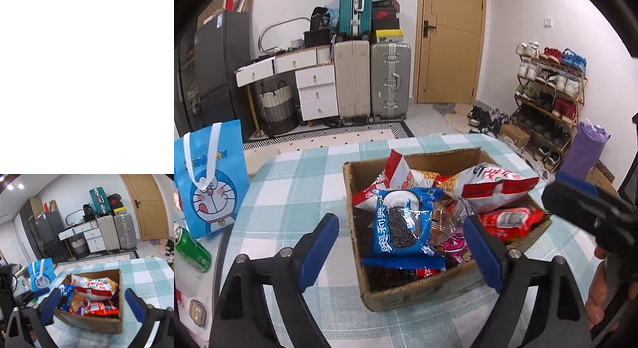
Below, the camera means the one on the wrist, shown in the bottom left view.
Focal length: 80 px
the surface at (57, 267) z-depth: 85.2 in
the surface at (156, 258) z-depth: 12.3 in
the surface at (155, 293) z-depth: 6.9 in
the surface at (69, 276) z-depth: 10.8 in
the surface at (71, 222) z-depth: 92.5 in
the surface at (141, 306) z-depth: 2.3 in
